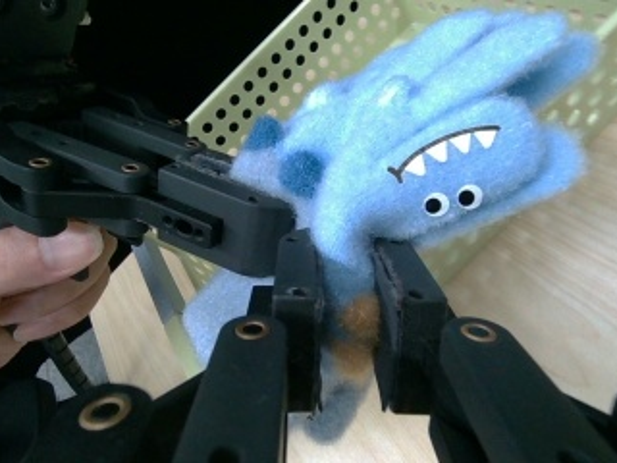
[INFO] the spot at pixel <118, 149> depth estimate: 5.9 inches
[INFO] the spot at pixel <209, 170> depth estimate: 5.1 inches
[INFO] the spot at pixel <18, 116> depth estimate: 5.1 inches
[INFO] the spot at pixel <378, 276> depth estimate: 3.3 inches
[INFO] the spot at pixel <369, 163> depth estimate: 3.6 inches
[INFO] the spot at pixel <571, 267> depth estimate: 8.6 inches
